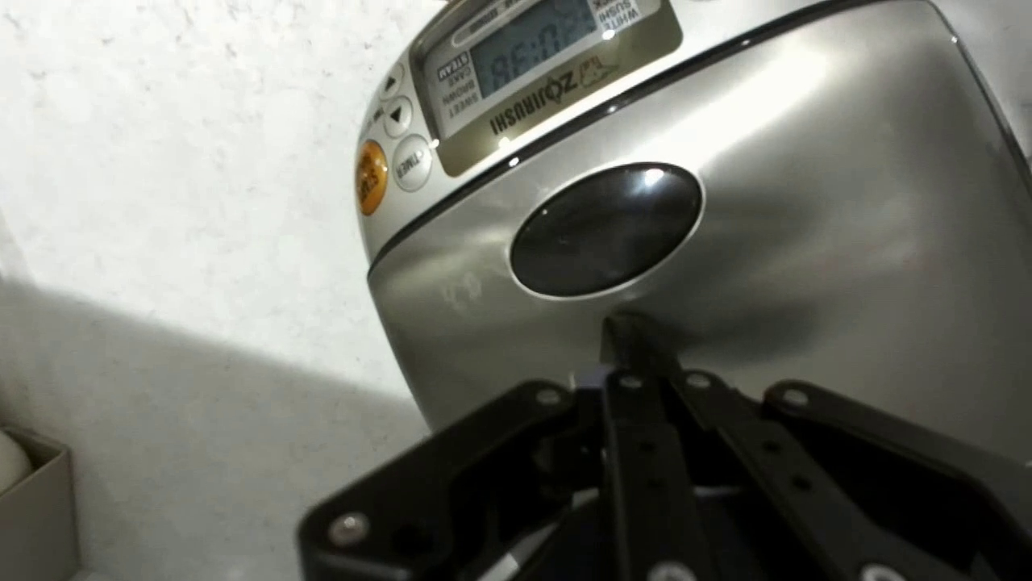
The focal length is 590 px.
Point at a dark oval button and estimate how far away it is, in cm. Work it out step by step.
Position in the image: (608, 230)
Edge pixels: (517, 279), (696, 180)
Span in pixels = √((696 − 517)² + (279 − 180)²) = 205 px
Physical span ≈ 6.1 cm
Distance = focal length × physical span ÷ span in pixels = 590 × 6.1 ÷ 205 = 17.6 cm
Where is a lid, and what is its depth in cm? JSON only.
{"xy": [855, 258], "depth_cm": 16.1}
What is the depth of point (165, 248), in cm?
46.3
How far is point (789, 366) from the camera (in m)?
0.17
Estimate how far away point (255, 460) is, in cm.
53.1
